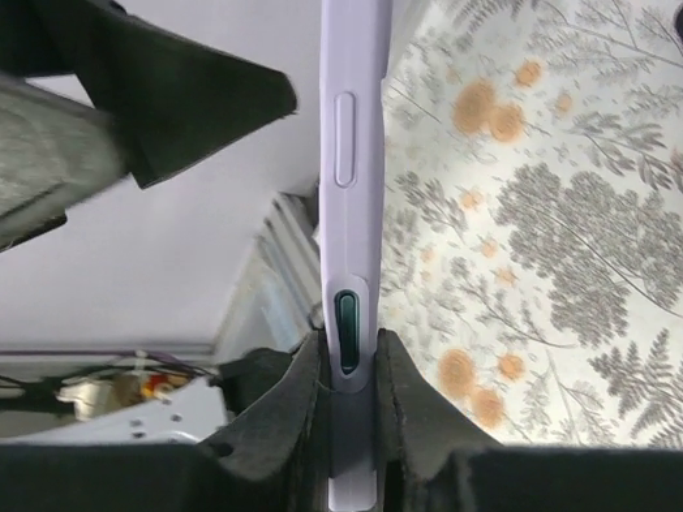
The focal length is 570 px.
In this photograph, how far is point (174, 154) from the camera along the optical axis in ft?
0.684

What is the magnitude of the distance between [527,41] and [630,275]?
0.657 feet

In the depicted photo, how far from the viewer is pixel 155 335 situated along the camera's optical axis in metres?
0.811

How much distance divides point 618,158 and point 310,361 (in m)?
0.317

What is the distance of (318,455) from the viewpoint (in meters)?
0.091

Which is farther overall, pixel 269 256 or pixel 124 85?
pixel 269 256

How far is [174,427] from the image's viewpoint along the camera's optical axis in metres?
0.430

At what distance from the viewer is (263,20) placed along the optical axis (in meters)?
0.584

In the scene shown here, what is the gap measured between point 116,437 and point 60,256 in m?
0.319

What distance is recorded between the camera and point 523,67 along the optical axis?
431 mm

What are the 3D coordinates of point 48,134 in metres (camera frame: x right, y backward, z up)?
(-0.054, -0.105, 0.022)

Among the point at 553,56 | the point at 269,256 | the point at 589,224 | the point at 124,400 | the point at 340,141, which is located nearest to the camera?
the point at 340,141

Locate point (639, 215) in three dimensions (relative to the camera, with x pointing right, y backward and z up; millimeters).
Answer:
(185, -343, 25)

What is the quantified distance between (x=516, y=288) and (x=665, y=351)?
0.114 meters

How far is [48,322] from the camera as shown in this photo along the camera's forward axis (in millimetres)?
722

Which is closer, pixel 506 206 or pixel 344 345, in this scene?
pixel 344 345

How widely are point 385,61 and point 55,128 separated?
0.202 feet

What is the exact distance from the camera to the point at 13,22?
201 mm

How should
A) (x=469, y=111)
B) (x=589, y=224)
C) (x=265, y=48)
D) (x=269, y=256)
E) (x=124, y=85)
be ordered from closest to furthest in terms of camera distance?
(x=124, y=85) < (x=589, y=224) < (x=469, y=111) < (x=265, y=48) < (x=269, y=256)

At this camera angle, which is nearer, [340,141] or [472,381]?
[340,141]

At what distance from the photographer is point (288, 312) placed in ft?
2.238

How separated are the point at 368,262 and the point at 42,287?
2.234 ft

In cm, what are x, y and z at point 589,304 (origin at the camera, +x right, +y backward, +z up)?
(16.3, -36.4, -3.2)
